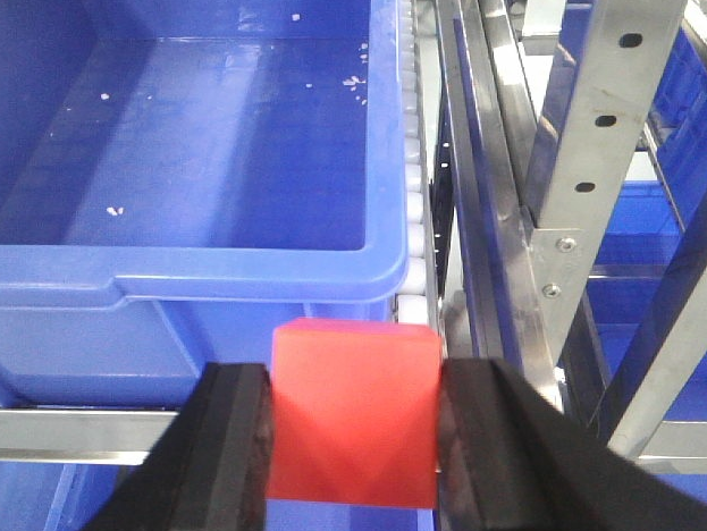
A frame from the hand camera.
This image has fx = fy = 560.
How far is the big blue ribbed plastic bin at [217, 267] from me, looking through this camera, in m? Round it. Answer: 0.23
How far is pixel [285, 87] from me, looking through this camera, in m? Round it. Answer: 0.59
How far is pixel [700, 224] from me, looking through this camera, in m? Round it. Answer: 0.36
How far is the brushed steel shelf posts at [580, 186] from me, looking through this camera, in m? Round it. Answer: 0.37
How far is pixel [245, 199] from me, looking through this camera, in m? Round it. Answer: 0.50
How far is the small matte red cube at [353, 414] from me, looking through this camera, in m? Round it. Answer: 0.11
